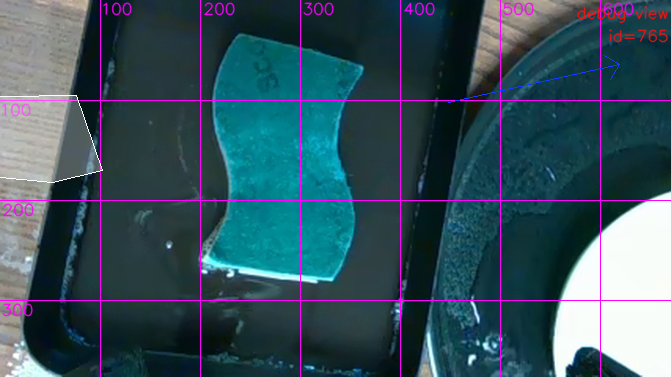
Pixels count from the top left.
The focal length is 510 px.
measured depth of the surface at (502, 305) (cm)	30.6
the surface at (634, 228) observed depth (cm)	30.9
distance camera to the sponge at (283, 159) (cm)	26.5
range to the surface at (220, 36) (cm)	27.8
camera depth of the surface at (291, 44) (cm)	28.5
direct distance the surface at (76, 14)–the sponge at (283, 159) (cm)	13.2
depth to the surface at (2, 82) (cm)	26.3
